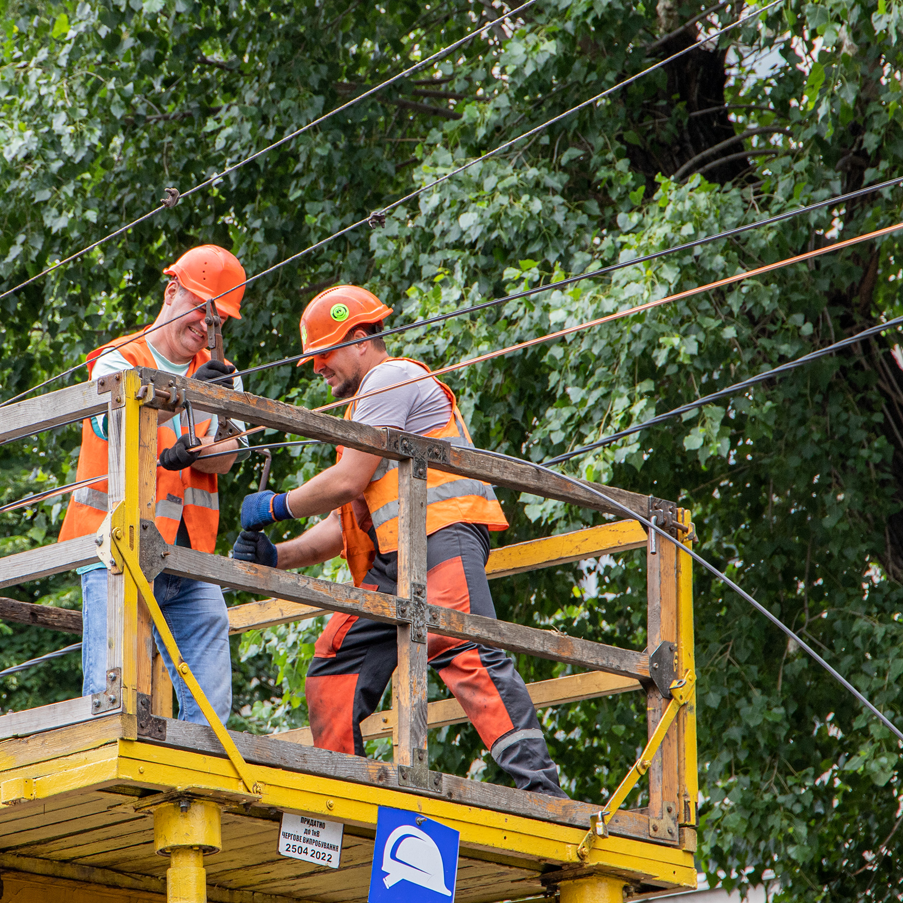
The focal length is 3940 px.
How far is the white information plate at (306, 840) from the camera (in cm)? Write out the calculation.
Edges: (279, 834), (341, 846)
Physical size ≈ 17.0 cm
Size in the image = sqrt((341 - 279)^2 + (846 - 834)^2) = 63 px
Distance from the camera = focal length * physical size / size in the image = 3940 * 17.0 / 63 = 1063.2 cm
